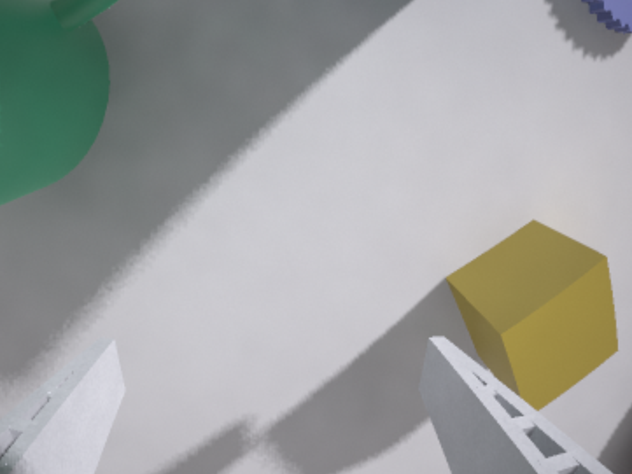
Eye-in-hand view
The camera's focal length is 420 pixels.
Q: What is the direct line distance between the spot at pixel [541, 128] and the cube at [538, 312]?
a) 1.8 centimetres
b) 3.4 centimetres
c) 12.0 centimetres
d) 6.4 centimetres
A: d) 6.4 centimetres
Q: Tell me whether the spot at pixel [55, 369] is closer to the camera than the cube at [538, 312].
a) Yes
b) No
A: b) No
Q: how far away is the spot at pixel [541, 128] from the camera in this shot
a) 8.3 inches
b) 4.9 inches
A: b) 4.9 inches
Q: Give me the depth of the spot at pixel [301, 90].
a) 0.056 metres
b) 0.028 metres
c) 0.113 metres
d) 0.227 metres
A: c) 0.113 metres
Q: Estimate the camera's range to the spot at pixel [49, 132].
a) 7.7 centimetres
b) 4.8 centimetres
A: a) 7.7 centimetres
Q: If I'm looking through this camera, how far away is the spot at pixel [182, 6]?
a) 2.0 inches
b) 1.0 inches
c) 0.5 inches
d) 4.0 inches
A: d) 4.0 inches
